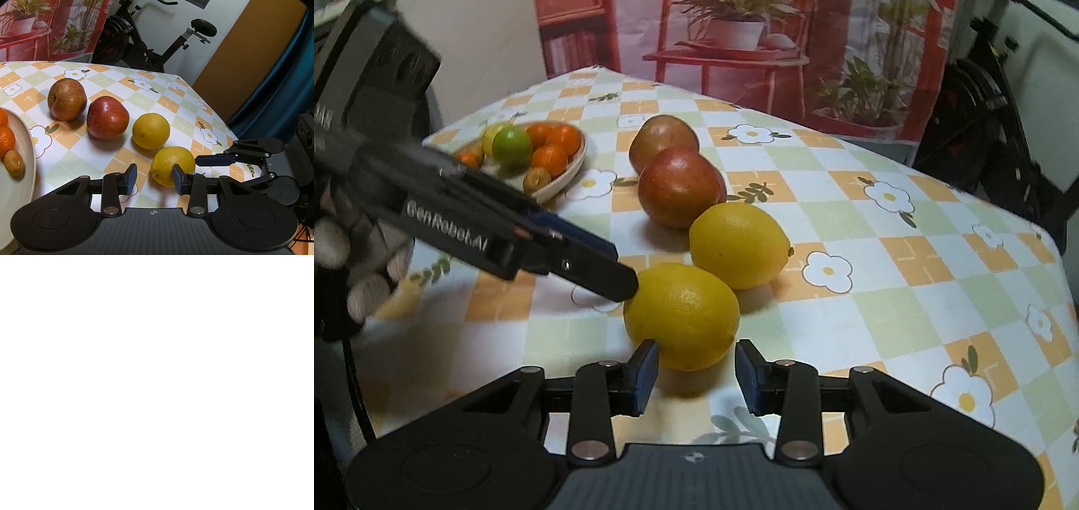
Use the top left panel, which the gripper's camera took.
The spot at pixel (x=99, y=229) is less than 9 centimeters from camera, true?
Yes.
